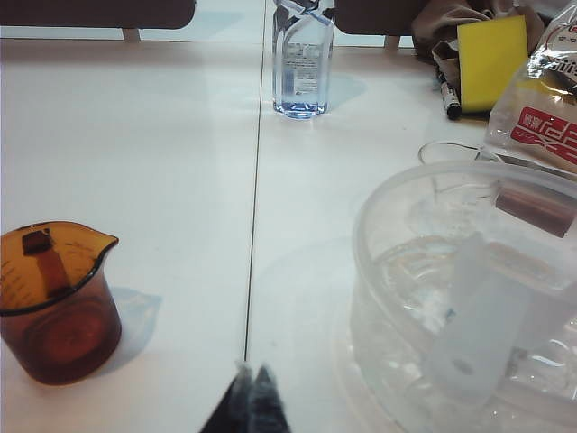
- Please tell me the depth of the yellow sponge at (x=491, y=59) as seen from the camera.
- 448 millimeters
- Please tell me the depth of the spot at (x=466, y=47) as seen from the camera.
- 460 millimeters
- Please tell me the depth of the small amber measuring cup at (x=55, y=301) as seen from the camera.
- 169 millimeters
